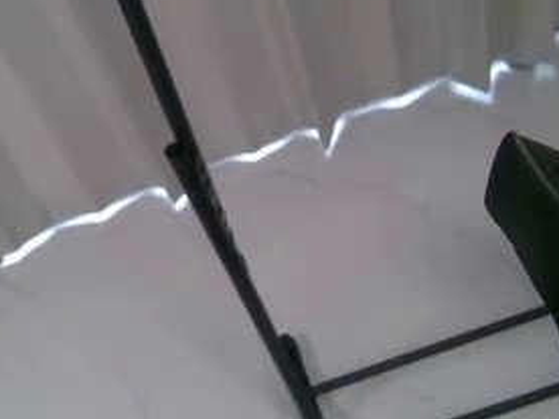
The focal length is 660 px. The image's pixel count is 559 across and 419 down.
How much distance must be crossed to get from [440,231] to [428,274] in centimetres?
11.1

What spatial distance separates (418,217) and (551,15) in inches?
23.48

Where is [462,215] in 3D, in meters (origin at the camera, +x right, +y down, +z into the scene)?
(0.387, 0.011, 1.498)

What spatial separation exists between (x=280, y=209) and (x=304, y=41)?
0.400m

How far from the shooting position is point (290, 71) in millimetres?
1599

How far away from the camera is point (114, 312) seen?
1.516 metres

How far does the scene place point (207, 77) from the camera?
1.539 metres

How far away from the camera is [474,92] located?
67.46 inches

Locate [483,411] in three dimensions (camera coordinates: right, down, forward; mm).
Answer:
(343, 347, 1217)

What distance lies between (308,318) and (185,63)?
627 millimetres

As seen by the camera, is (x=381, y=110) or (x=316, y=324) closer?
(x=316, y=324)

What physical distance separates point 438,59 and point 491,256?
56.6cm

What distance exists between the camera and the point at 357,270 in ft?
4.799

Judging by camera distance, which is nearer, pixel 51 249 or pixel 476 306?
pixel 476 306

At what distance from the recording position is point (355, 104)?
1.742 meters

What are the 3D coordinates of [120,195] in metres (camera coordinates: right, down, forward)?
(-0.420, -0.037, 1.705)

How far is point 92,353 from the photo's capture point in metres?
1.455

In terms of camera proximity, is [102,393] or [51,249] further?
[51,249]

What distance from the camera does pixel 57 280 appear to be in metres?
1.604

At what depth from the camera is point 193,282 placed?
152.7cm

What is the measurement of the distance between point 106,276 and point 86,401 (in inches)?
12.47
